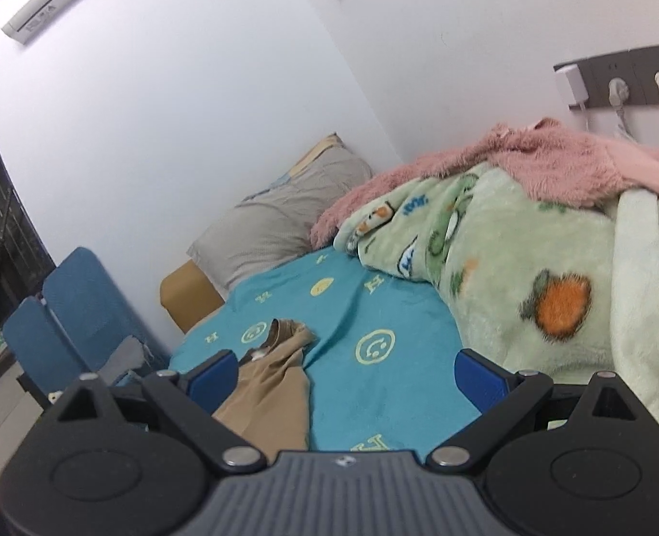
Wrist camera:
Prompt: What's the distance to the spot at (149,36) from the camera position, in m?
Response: Looks like 1.096 m.

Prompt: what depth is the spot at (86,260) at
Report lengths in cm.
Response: About 126.6 cm.

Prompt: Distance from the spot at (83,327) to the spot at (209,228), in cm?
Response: approx 77.7 cm

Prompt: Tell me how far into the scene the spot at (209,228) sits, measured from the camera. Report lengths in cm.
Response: Around 122.2 cm.

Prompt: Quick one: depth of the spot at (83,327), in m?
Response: The spot at (83,327) sits about 1.293 m away.

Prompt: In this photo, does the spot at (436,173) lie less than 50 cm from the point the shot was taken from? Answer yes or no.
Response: no

